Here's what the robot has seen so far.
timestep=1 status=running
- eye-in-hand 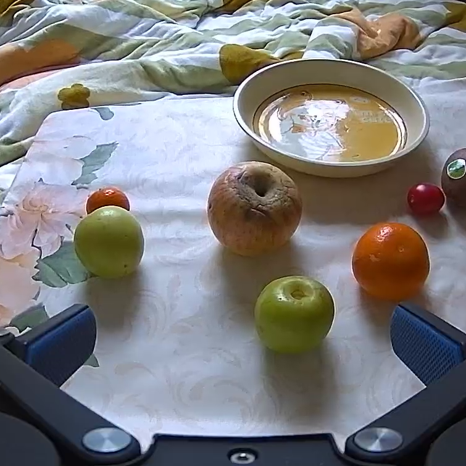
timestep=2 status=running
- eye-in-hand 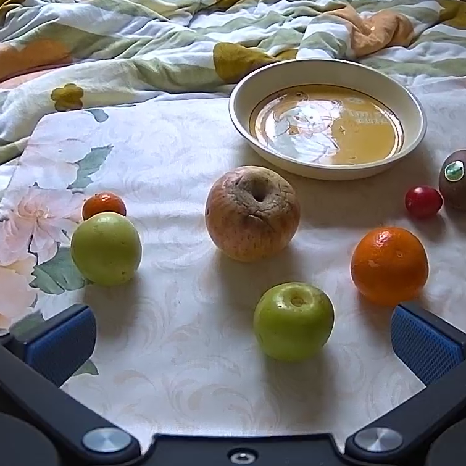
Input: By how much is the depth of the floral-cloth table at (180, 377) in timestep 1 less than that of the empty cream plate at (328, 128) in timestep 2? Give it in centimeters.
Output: 17.5
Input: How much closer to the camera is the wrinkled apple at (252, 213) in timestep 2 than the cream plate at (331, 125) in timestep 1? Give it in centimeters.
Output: 15.0
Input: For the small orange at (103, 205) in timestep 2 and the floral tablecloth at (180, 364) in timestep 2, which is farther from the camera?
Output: small orange
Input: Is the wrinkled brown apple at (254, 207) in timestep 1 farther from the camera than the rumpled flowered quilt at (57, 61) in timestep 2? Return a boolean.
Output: false
